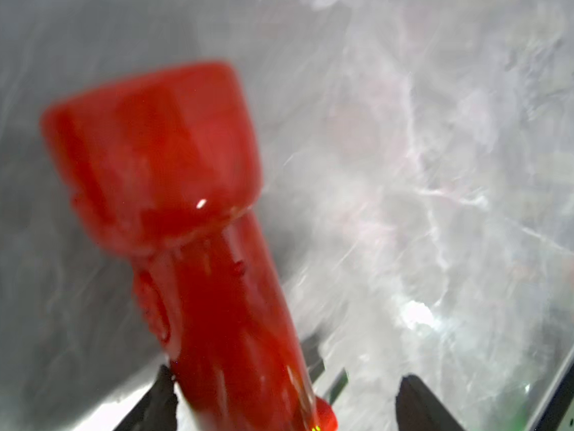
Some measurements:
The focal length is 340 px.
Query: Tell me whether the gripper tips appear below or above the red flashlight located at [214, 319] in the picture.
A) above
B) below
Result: B
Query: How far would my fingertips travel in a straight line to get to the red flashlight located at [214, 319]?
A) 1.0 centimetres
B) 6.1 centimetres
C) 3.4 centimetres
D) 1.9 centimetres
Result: C
